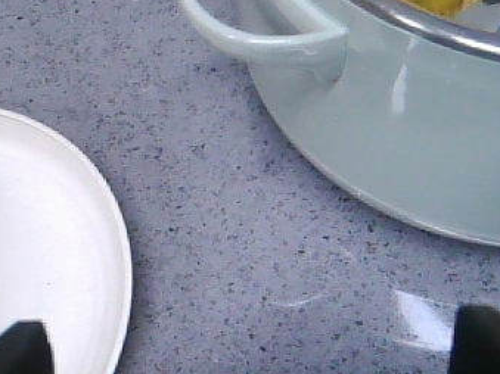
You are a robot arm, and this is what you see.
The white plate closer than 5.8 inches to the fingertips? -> no
